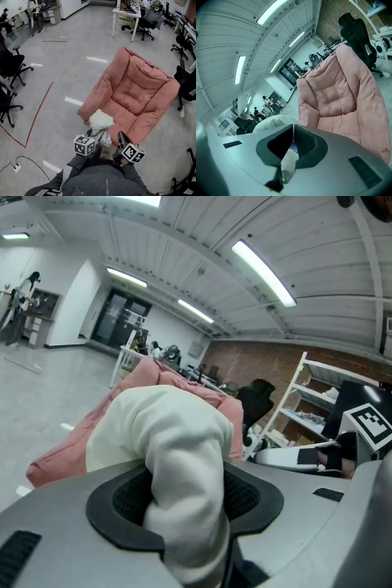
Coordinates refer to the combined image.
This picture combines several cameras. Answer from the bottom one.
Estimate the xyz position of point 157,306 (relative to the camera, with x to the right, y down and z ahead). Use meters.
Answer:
(-1.393, -3.269, 4.158)

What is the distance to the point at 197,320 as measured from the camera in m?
4.668

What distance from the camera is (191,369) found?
5241 millimetres

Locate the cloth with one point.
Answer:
[170,442]

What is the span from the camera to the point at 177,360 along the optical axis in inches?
114.83

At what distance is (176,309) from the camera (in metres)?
4.316

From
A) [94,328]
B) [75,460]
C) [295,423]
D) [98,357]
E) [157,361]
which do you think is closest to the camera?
[75,460]

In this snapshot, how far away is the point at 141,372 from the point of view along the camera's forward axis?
1.910 feet

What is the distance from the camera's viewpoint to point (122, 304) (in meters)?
3.853

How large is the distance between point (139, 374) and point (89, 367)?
270.4 cm

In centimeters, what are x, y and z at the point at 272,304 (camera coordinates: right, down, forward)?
(139.8, -154.1, 188.6)

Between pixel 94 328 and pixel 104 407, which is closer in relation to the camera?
pixel 104 407

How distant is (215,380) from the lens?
14.046 ft

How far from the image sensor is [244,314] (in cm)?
313.3

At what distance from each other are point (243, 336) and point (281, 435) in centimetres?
340.4

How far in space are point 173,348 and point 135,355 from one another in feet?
3.382

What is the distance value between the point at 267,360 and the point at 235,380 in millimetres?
1060

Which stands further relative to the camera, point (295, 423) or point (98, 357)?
point (98, 357)
